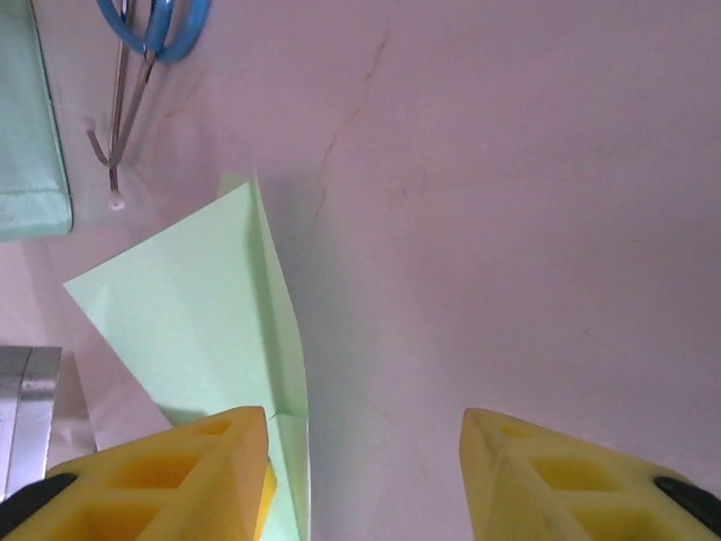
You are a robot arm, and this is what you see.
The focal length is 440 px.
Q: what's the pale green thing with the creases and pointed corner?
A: a folded sheet of paper or card
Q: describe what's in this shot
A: Two yellow gripper fingers over a pinkish surface, with a folded pale green sheet, a metal tool with blue loops, and parts of a green item and a silvery object along the left side.
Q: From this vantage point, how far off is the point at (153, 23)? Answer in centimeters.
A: about 22.7 centimeters
